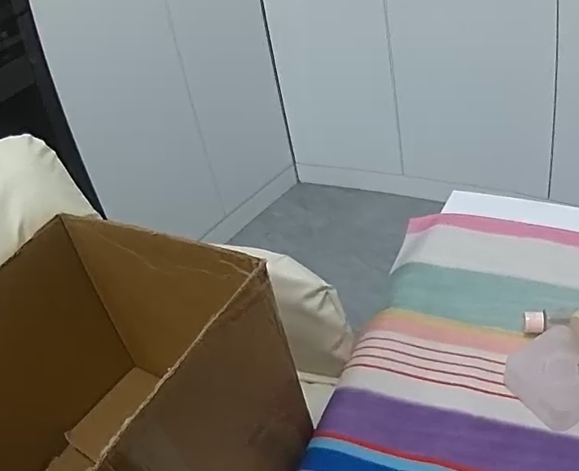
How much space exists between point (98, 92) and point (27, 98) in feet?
6.324

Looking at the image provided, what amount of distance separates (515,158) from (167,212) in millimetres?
978

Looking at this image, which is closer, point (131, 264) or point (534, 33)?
point (131, 264)

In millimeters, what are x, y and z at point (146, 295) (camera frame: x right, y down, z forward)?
(-137, 51, 460)

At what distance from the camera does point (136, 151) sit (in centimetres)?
127.7

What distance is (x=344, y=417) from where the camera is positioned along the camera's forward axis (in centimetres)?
40.3

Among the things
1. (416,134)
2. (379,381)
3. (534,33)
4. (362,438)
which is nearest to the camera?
(362,438)

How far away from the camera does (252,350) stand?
1.067 ft

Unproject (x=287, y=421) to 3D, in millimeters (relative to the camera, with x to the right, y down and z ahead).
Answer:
(-5, 149, 385)

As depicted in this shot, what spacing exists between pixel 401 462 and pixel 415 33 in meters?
1.207

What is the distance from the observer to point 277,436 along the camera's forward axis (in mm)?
375

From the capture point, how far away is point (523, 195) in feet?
4.358

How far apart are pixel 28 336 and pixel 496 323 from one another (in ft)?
1.539

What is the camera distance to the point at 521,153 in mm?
1267

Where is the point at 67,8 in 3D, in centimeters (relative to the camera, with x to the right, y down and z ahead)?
(-53.6, -55.1, 101.2)

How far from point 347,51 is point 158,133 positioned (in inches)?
23.18

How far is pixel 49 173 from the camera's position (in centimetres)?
62.7

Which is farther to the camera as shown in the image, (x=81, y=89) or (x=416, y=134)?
(x=416, y=134)

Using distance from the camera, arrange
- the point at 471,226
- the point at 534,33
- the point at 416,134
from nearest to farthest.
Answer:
the point at 471,226 < the point at 534,33 < the point at 416,134

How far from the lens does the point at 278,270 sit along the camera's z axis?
19.60 inches

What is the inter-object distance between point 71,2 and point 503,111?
3.693 feet

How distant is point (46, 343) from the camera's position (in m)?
0.471

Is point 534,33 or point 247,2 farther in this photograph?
point 247,2
